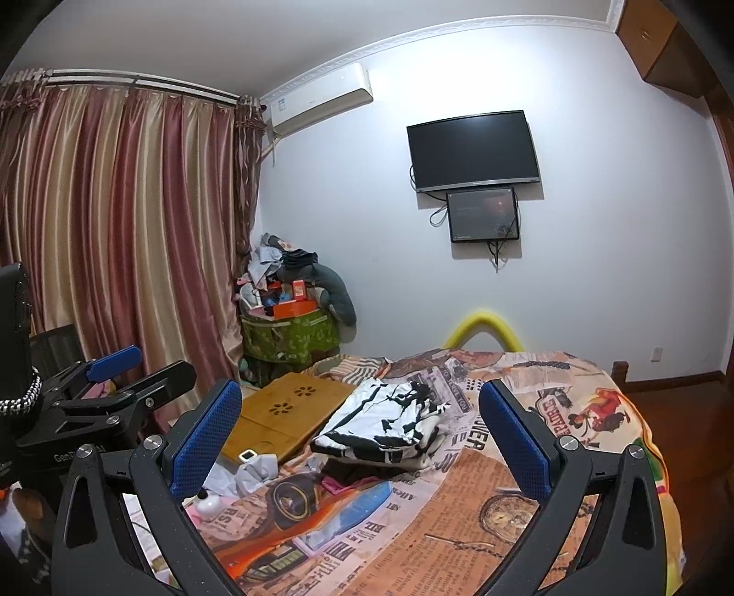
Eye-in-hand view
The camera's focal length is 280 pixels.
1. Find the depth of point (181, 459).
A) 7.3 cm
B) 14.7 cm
A
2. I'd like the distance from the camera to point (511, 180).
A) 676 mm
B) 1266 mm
B
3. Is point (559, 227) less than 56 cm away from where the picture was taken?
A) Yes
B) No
B
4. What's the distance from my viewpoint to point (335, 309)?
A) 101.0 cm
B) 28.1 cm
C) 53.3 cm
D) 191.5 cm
D
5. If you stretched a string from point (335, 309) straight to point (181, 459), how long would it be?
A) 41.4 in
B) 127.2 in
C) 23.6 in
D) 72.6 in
D
